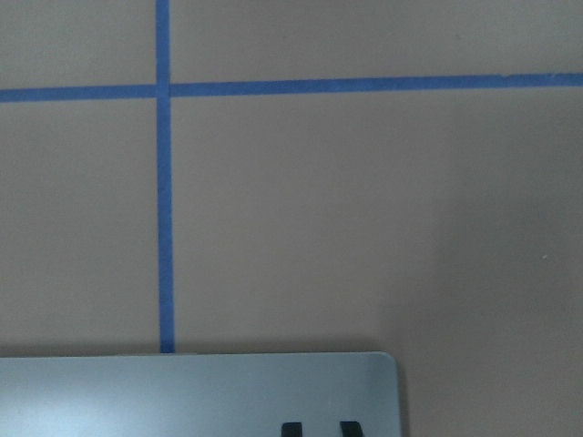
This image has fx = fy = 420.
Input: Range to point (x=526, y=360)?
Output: 286 mm.
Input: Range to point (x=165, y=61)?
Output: 307 mm.
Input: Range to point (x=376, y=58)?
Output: 304 mm.
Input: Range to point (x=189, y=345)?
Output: 294 mm.
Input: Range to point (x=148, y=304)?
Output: 296 mm.
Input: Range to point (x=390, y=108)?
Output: 301 mm.
